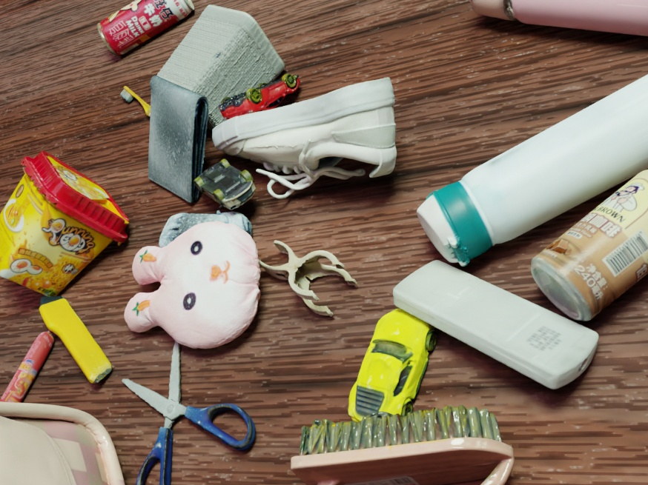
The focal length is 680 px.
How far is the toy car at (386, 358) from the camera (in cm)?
52.5
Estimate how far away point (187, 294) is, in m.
0.618
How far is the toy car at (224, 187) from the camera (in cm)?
70.4
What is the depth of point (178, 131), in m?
0.744
